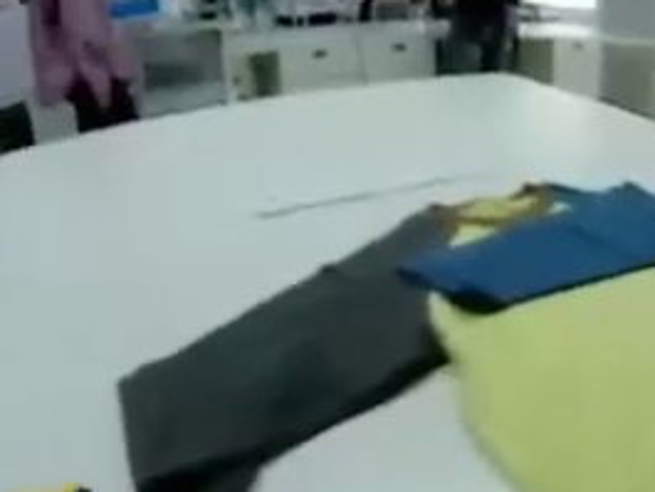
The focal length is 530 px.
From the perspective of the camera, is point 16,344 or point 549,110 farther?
point 549,110

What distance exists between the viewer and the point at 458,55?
2370mm

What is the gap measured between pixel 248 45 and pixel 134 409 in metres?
2.273

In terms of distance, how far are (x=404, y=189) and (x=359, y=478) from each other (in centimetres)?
37.6

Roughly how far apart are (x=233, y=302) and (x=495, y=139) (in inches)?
19.37

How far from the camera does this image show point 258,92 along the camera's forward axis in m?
2.419

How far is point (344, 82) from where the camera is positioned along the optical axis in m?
2.453

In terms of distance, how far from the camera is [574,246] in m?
0.406

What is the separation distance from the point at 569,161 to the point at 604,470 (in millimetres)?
487

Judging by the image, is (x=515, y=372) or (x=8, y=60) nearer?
(x=515, y=372)

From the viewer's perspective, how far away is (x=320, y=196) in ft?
1.820

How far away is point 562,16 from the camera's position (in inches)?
179.27

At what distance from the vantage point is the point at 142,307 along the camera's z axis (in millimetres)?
384

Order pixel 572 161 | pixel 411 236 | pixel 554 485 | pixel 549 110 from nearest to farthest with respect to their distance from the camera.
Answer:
pixel 554 485, pixel 411 236, pixel 572 161, pixel 549 110

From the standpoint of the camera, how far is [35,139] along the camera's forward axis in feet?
6.689

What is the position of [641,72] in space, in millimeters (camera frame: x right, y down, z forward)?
(2382, -1394, 3381)

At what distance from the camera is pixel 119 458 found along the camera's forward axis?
0.251 meters

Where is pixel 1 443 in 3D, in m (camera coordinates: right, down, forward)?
(-0.204, 0.115, 0.258)

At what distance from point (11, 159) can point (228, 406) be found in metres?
0.896

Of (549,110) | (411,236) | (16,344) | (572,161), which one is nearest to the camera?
(16,344)

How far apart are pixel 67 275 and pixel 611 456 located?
44.7 centimetres

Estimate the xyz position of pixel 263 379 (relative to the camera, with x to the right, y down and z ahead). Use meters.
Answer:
(-0.039, 0.077, 0.298)

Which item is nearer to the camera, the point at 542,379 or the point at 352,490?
the point at 352,490
